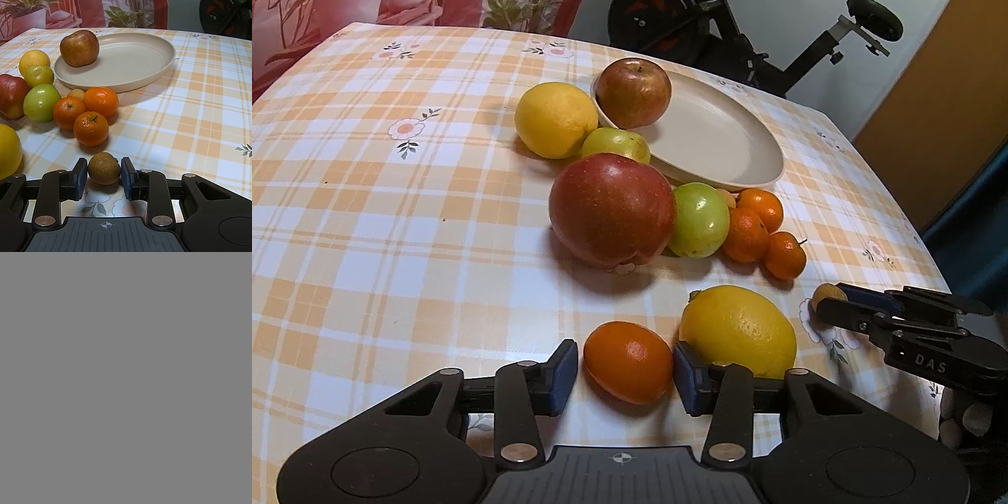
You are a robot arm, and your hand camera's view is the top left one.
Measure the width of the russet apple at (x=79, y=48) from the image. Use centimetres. Approximately 6.6 centimetres.
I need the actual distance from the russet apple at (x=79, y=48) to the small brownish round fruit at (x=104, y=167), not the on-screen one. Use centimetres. Approximately 22.1 centimetres.
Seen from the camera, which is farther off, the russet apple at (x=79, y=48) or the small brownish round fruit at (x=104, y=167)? The russet apple.
